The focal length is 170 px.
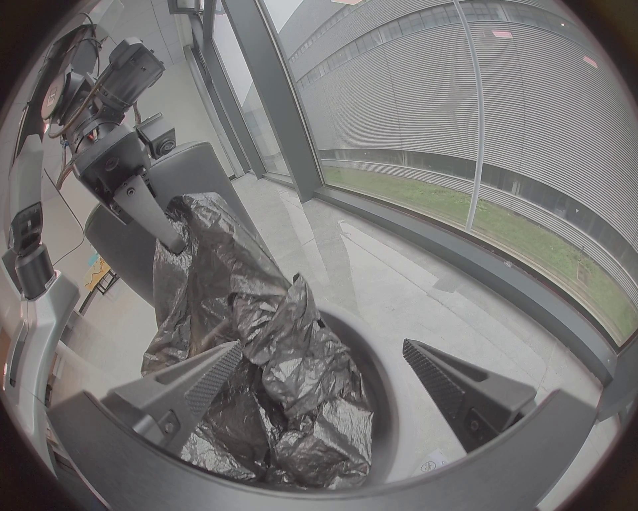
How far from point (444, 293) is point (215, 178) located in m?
0.55

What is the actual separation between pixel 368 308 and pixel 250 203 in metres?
1.29

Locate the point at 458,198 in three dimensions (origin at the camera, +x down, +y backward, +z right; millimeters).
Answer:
(-151, -366, 372)

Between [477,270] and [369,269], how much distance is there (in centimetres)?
28.4

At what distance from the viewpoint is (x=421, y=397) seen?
0.22 metres

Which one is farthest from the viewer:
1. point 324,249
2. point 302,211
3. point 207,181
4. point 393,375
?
point 302,211

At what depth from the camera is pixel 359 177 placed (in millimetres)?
683

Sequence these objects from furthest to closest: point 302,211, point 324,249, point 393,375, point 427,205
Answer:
point 302,211 → point 324,249 → point 427,205 → point 393,375

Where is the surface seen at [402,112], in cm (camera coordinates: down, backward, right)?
(-39.2, -36.1, 23.1)

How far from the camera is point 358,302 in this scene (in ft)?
1.36

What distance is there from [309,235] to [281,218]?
28.6 centimetres

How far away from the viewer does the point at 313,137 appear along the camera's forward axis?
781 millimetres

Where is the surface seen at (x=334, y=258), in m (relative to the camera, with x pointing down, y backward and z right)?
(0.009, -0.553, 0.053)

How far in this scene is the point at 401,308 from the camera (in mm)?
363

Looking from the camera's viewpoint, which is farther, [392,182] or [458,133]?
[392,182]

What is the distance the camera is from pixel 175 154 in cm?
19.1

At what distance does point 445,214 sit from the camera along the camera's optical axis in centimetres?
42.7

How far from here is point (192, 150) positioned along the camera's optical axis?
21.9cm

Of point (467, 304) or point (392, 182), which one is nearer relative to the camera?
point (467, 304)

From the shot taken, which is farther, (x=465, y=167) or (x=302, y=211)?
(x=302, y=211)

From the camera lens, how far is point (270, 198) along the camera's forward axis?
1238mm

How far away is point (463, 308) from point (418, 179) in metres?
0.38

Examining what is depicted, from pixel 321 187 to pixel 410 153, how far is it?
0.58 metres
